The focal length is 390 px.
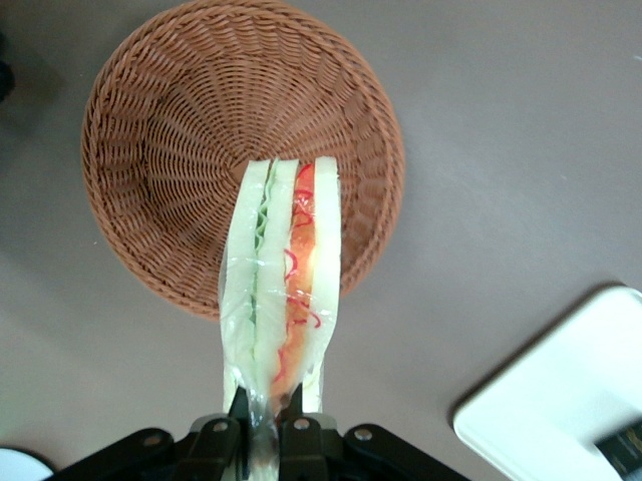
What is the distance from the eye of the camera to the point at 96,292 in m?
0.453

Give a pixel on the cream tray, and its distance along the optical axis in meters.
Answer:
(561,402), 0.470 meters

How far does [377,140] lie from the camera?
34.2 centimetres

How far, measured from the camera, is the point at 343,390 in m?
0.479

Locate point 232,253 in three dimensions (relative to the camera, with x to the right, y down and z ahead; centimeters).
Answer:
(-4.2, 0.3, 17.9)

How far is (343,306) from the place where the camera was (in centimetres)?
44.5

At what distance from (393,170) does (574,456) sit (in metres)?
0.451

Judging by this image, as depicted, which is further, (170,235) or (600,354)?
(600,354)

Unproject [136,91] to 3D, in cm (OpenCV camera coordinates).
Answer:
(-16.9, -14.0, 35.0)

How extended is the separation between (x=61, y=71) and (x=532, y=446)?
26.96 inches

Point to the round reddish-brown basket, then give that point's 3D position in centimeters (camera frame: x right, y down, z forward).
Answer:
[171, 120], at (-14.7, -12.1, 37.4)

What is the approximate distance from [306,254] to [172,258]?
0.898 feet

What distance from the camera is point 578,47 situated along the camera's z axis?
0.356m

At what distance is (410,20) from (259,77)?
0.487 feet

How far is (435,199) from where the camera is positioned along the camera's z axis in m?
0.404

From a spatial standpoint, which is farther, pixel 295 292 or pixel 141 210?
pixel 141 210

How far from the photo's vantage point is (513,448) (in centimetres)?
49.4

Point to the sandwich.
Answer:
(285, 276)

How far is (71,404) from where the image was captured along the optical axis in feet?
1.649

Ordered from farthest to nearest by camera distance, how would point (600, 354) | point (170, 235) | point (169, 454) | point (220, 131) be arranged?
point (600, 354)
point (170, 235)
point (220, 131)
point (169, 454)
